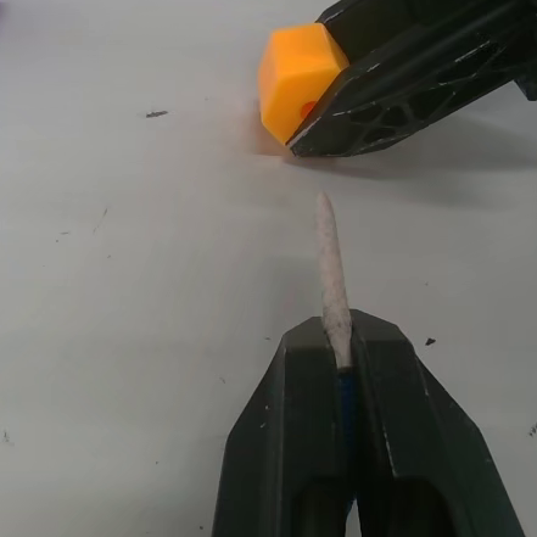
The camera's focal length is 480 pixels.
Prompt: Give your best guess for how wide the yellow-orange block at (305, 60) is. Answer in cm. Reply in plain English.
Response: I'd say 3.3 cm.

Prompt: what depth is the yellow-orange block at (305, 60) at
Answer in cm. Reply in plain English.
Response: 14.4 cm, roughly.

